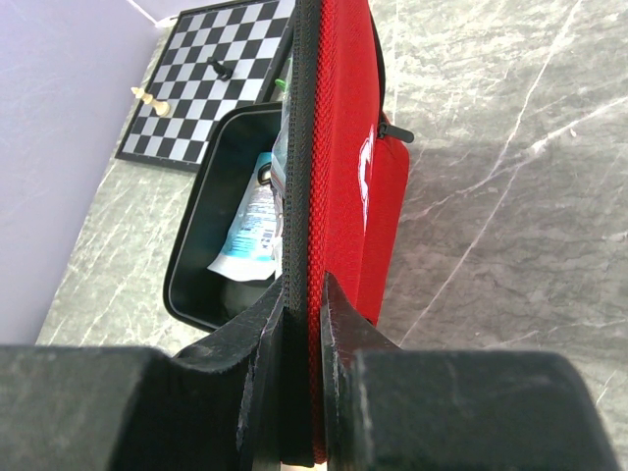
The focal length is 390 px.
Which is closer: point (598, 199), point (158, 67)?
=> Point (598, 199)
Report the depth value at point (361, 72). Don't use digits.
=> Sixteen centimetres
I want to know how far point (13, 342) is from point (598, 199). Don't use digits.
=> Ninety-one centimetres
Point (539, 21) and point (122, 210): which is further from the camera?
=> Point (122, 210)
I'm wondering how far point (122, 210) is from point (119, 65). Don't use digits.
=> Thirty-three centimetres
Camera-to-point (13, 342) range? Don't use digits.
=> Sixty-nine centimetres
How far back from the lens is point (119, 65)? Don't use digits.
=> Seventy-eight centimetres
